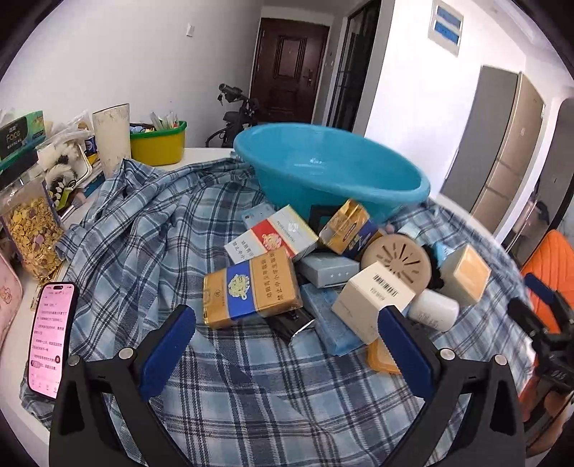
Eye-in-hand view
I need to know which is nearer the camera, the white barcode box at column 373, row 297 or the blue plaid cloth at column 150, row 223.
Pretty sure it's the white barcode box.
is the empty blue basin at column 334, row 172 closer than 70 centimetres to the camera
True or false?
true
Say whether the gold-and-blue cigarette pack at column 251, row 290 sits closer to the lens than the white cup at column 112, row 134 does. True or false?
true
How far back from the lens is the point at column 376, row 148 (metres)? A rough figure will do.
0.44 metres, roughly.
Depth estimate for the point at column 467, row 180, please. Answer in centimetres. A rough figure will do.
Looks like 135 centimetres.
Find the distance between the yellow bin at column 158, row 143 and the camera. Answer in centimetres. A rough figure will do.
The yellow bin at column 158, row 143 sits about 39 centimetres away.
